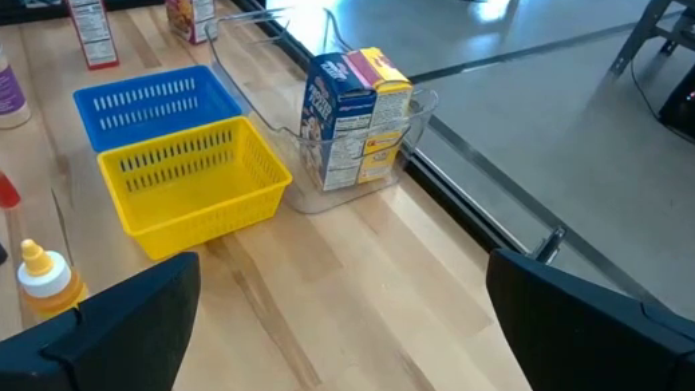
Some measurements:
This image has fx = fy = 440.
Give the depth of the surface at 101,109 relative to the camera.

About 46.7cm

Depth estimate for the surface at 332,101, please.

About 39.8cm

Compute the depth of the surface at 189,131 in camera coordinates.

About 42.7cm

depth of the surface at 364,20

About 289.2cm

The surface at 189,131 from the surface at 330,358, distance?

About 25.5cm

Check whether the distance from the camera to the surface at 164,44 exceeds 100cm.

No

